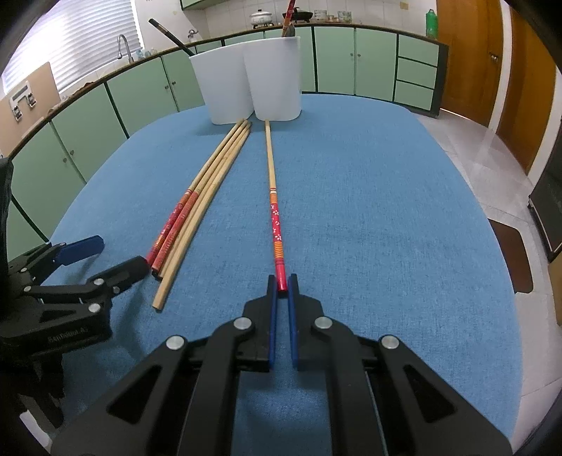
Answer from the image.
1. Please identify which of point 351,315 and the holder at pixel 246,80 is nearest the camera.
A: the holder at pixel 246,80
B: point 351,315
B
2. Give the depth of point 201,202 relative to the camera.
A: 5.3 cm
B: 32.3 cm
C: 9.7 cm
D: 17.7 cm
D
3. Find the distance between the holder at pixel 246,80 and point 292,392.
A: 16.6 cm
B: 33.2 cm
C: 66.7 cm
B
